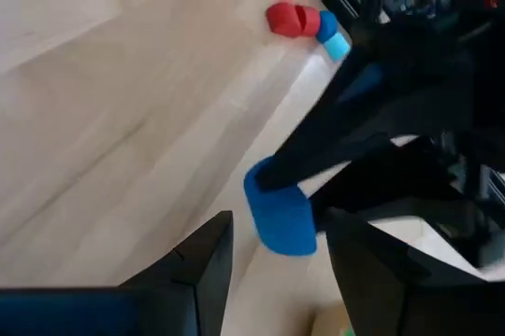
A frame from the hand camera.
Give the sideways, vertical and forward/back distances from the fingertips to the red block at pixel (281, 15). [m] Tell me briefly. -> 0.025 meters to the right, 0.097 meters up and 0.264 meters forward in the hand's frame.
